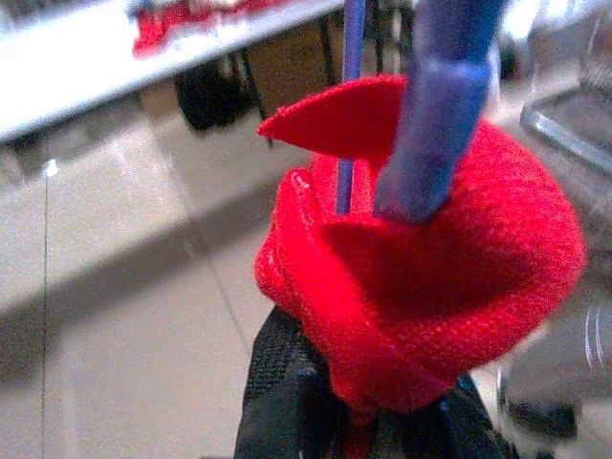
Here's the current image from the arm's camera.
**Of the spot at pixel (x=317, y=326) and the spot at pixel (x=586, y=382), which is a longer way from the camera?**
The spot at pixel (x=586, y=382)

